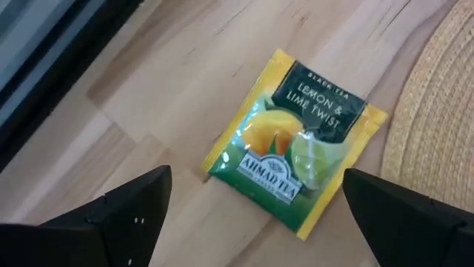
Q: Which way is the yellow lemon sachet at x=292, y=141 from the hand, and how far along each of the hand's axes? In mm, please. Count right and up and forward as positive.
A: [17, 11, 18]
